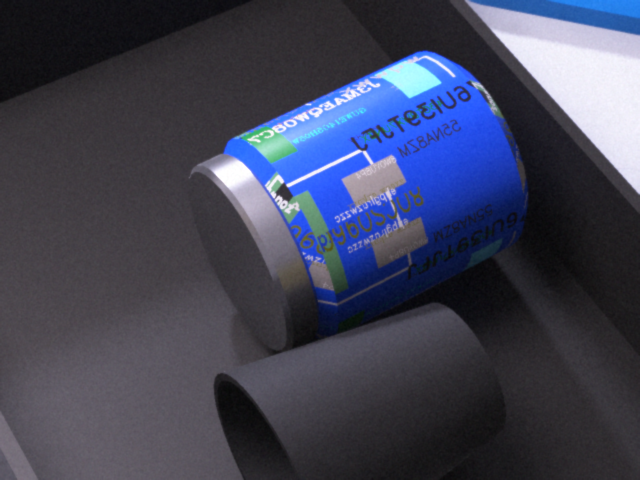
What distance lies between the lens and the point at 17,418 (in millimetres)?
610

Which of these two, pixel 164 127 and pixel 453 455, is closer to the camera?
pixel 453 455

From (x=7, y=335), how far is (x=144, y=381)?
0.203ft

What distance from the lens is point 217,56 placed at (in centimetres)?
72.7

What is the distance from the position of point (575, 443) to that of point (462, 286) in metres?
0.086

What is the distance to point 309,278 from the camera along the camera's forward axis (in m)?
0.573

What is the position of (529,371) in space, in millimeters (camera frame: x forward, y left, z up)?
(630, -87, -54)

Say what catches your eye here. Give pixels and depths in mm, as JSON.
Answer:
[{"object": "jar", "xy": [360, 200], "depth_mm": 575}]

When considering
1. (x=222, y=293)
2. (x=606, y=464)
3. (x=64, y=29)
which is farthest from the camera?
(x=64, y=29)

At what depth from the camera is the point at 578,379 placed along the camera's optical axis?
62.9 centimetres

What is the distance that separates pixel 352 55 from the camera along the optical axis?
730mm

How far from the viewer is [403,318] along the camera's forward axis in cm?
56.8

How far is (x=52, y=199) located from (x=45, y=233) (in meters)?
0.019

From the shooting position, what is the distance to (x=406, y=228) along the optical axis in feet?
1.909

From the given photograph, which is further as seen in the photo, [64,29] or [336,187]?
[64,29]

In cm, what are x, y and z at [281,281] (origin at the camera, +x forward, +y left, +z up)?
(56.8, 1.4, -1.5)

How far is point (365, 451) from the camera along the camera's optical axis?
0.530 m

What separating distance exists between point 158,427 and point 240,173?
110mm
